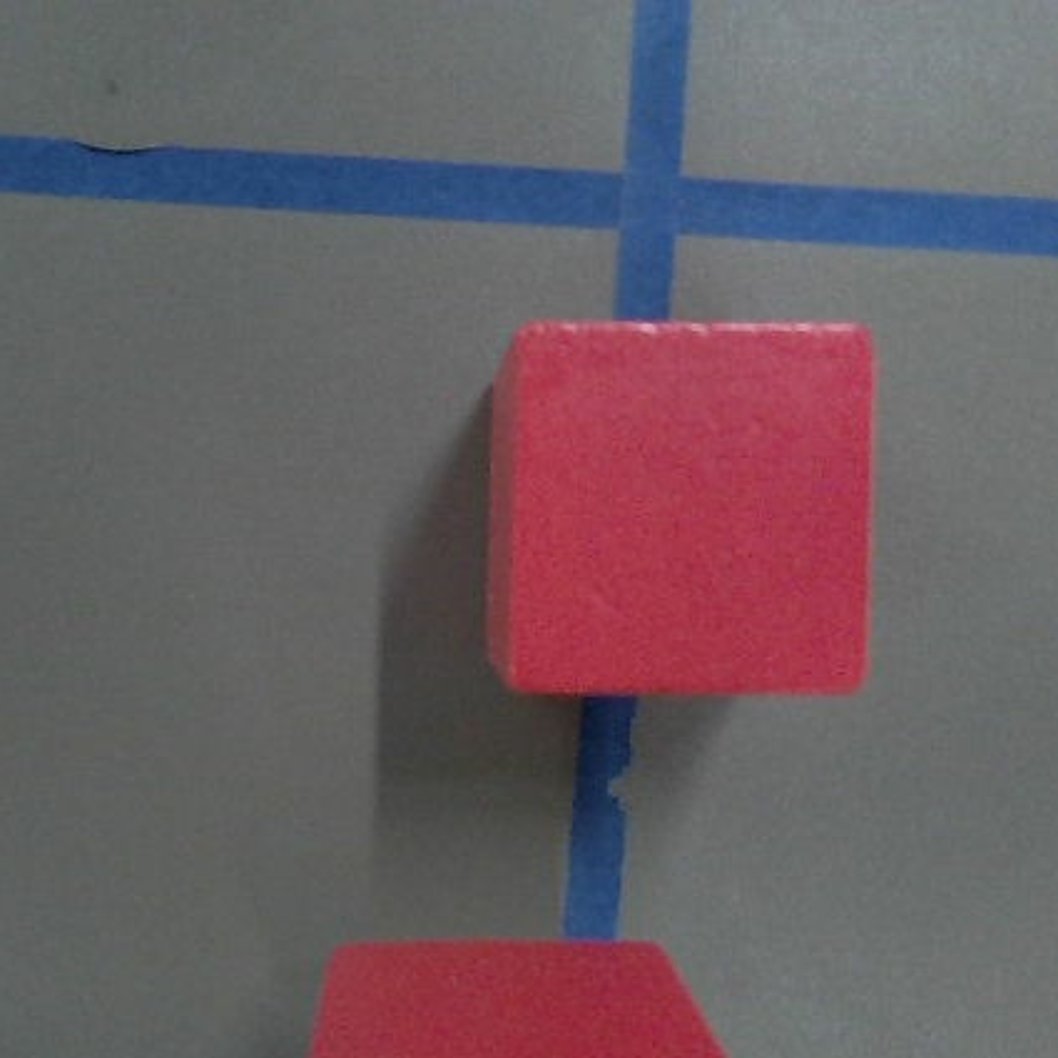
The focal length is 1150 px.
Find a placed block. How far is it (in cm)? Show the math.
Location: (680, 506)
Edge pixels: (678, 693), (683, 322)
Size in the image = sqrt((683 - 678)^2 + (693 - 322)^2) = 371 px
True size: about 5.1 cm
Distance from the camera = focal length * true size / size in the image = 1150 * 5.1 / 371 = 15.8 cm
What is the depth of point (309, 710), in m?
0.209
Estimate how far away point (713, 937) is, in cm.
20.8
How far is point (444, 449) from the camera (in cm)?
20.6
